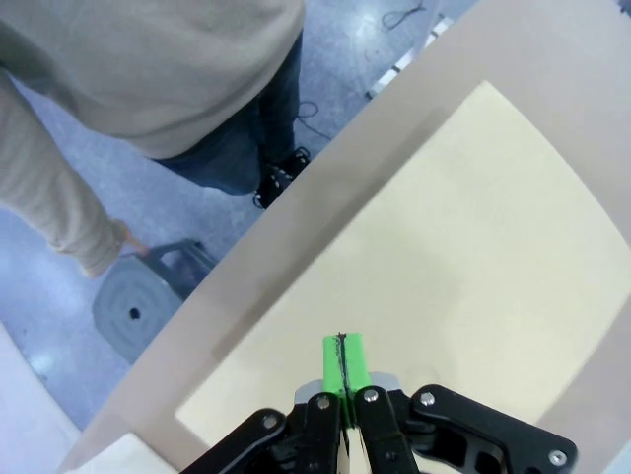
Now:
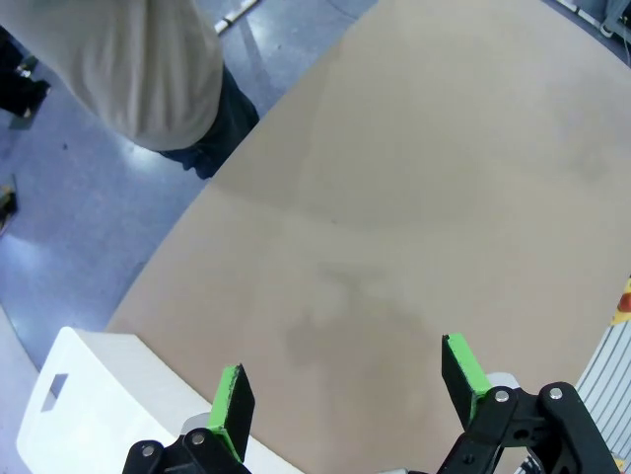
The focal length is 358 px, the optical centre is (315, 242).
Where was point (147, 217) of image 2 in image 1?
[128, 180]
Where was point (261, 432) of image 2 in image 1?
out of view
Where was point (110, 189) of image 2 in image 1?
[89, 144]
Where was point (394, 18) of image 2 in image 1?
[499, 35]
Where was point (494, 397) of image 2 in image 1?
on the gripper
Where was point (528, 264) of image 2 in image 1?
[585, 389]
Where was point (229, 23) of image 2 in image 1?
out of view
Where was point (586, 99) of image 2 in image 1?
out of view
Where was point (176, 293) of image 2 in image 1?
[180, 400]
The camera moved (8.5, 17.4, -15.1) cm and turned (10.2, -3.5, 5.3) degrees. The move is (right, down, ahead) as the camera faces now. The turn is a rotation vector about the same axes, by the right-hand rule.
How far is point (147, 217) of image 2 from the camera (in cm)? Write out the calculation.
Same point in image 1: (128, 180)
Lens distortion: too large to triangulate
Depth by eye ≈ 156.9 cm
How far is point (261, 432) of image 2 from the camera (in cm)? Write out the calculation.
Same point in image 1: out of view, so can't triangulate
Depth by eye ≈ 42.6 cm
